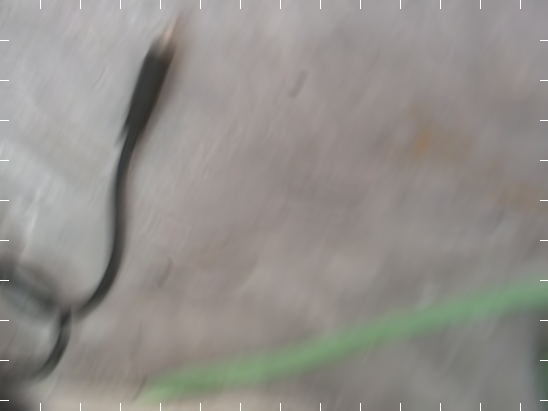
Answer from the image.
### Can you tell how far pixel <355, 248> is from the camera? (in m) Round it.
About 0.14 m.

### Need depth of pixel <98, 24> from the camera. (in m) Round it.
Around 0.14 m.

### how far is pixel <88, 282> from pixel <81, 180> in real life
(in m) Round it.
roughly 0.03 m

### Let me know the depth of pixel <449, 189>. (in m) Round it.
Close to 0.14 m.

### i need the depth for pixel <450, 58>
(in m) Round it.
I'd estimate 0.14 m.

